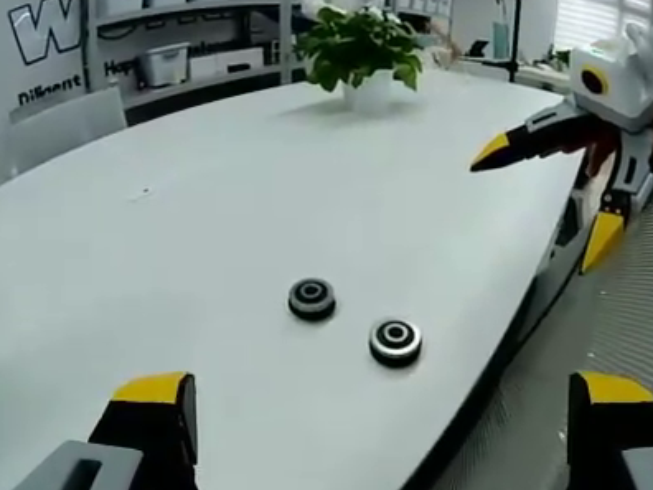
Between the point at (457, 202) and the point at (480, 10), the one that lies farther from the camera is the point at (480, 10).
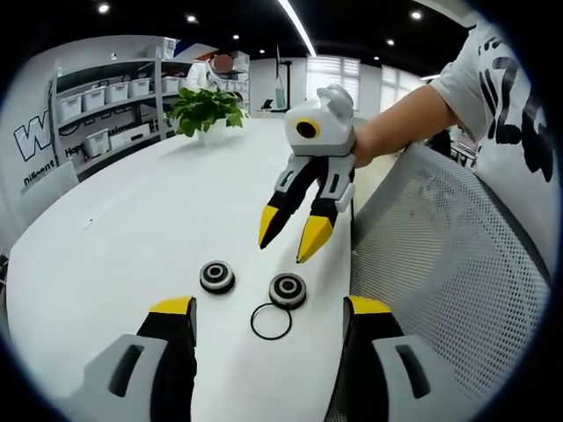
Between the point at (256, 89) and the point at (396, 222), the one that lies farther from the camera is the point at (256, 89).
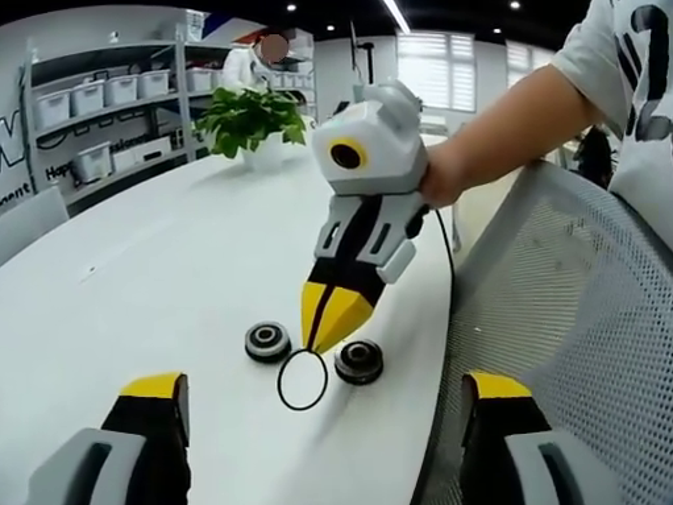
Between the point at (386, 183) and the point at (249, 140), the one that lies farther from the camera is the point at (249, 140).
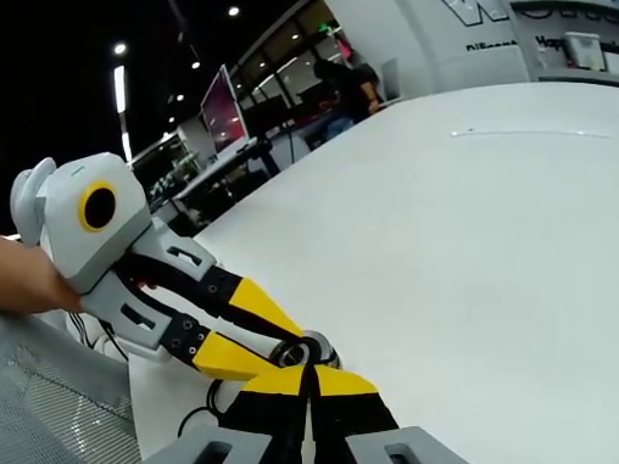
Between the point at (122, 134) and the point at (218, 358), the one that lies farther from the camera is the point at (122, 134).
